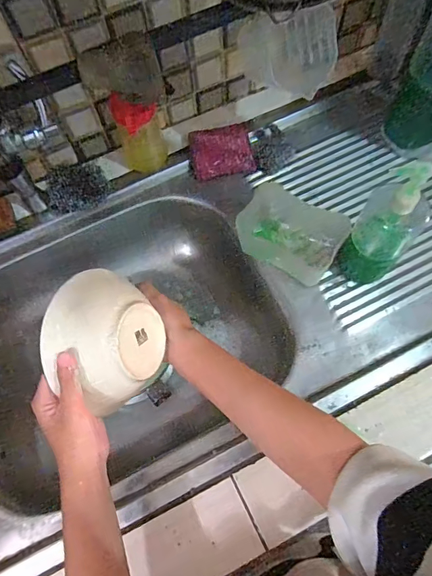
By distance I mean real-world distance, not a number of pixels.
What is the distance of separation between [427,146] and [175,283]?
1.492ft

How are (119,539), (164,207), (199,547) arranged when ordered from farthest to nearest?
(164,207)
(199,547)
(119,539)

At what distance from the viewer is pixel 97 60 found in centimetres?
51.7

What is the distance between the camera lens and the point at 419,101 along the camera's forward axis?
23.58 inches

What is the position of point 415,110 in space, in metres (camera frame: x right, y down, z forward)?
(0.295, -0.261, 0.609)

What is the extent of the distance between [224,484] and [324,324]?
24.5cm

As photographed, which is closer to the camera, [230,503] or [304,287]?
[230,503]

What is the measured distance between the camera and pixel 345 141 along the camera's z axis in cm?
65.8

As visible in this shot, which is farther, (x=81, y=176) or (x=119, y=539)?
(x=81, y=176)

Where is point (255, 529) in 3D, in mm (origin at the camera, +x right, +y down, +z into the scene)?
(45, 276, 441)

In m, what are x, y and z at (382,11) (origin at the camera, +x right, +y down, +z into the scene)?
(0.249, -0.412, 0.624)

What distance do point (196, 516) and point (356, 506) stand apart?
221 millimetres

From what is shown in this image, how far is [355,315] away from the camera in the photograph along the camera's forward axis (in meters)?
0.552

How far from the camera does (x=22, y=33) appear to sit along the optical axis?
0.462 m

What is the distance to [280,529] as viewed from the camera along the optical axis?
1.425 ft

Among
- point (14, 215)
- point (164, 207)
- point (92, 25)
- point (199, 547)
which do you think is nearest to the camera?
point (199, 547)

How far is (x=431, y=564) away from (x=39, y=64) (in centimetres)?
61.0

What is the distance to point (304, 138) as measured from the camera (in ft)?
2.237

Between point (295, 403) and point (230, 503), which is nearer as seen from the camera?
point (295, 403)

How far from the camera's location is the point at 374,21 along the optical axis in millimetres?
643

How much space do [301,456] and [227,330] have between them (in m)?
0.321

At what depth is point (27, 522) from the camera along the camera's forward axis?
0.468 m

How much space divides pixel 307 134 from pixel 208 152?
0.579 ft
